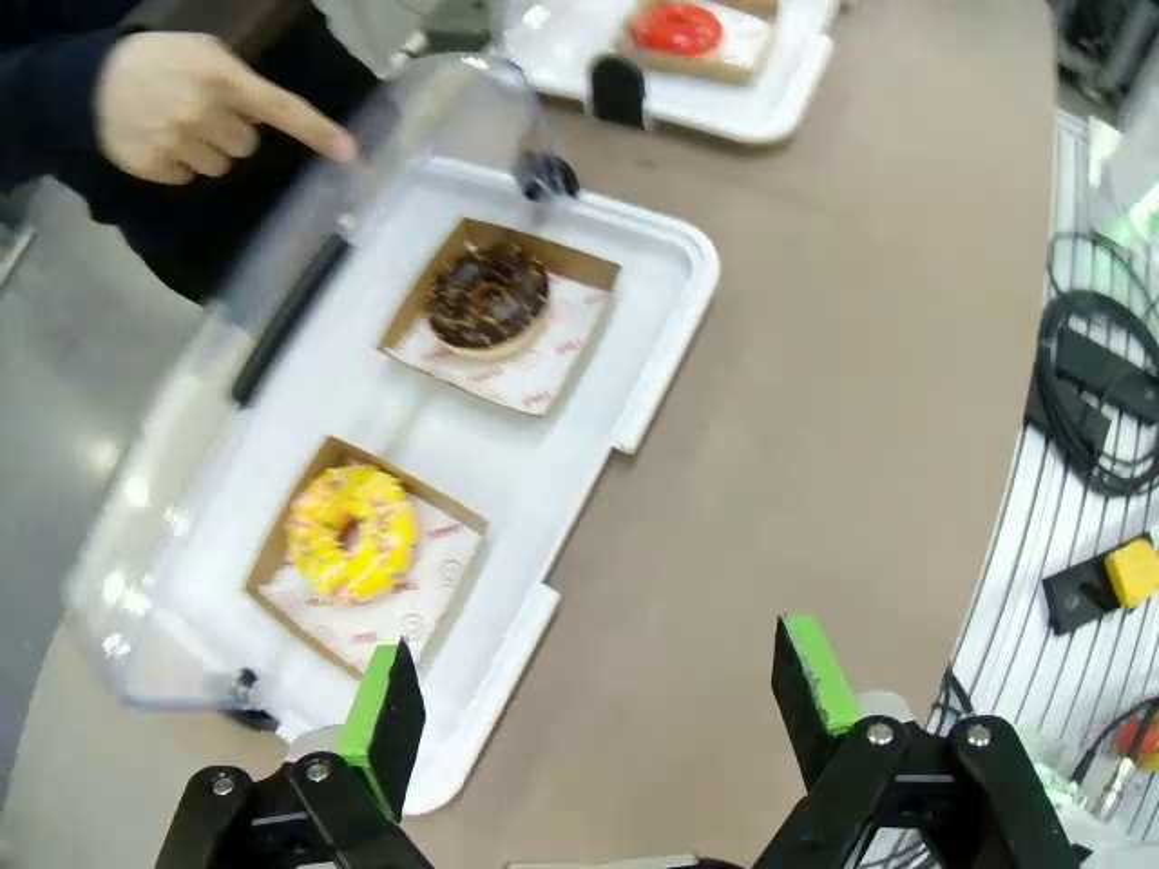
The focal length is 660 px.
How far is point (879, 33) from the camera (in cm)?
55.5
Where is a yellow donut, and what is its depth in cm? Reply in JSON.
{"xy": [352, 529], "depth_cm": 41.8}
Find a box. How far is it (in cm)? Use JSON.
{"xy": [526, 381], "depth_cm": 46.5}
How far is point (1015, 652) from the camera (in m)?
0.484
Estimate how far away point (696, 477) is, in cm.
43.0
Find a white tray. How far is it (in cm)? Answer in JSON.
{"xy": [556, 40], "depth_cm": 58.1}
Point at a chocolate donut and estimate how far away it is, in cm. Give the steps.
Position in the image: (489, 297)
Opposite edges: (428, 299), (547, 299)
Size in pixels = 547 − 428 = 119 px
Actual size ≈ 8.8 cm
Depth = focal length × actual size / size in pixels = 660 × 8.8 / 119 = 48.8 cm
